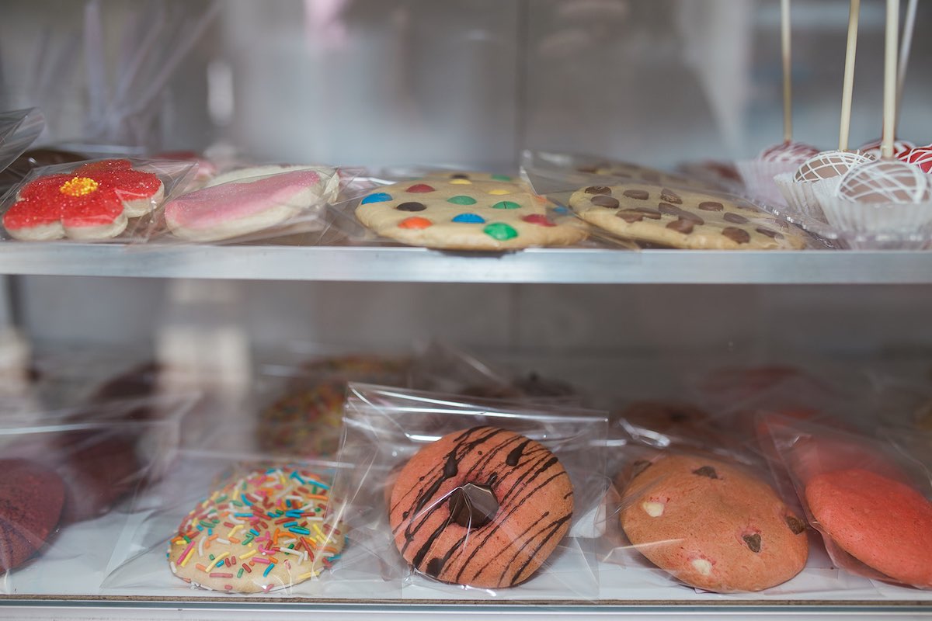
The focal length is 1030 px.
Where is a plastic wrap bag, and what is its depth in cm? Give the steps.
Location: (656, 206)
Opposite edges: (522, 173), (807, 243)
Apparent size = √((807 − 522)² + (243 − 173)²) = 293 px
Actual size ≈ 12.5 cm
Depth = focal length × actual size ÷ apparent size = 1030 × 12.5 ÷ 293 = 43.9 cm
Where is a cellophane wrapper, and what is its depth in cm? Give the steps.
Location: (439, 417)
Opposite edges: (339, 454), (595, 516)
Apparent size = √((595 − 339)² + (516 − 454)²) = 263 px
Actual size ≈ 11.6 cm
Depth = focal length × actual size ÷ apparent size = 1030 × 11.6 ÷ 263 = 45.4 cm
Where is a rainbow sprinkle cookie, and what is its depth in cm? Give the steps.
Location: (258, 535)
Opposite edges: (168, 563), (327, 514)
Apparent size = √((327 − 168)² + (563 − 514)²) = 166 px
Actual size ≈ 6.9 cm
Depth = focal length × actual size ÷ apparent size = 1030 × 6.9 ÷ 166 = 42.8 cm
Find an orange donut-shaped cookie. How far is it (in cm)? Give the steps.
Location: (480, 508)
Opposite edges: (391, 522), (572, 490)
Apparent size = √((572 − 391)² + (522 − 490)²) = 184 px
Actual size ≈ 7.3 cm
Depth = focal length × actual size ÷ apparent size = 1030 × 7.3 ÷ 184 = 40.9 cm
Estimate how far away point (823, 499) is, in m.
0.427
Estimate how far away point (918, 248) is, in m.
0.390
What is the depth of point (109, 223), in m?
0.402
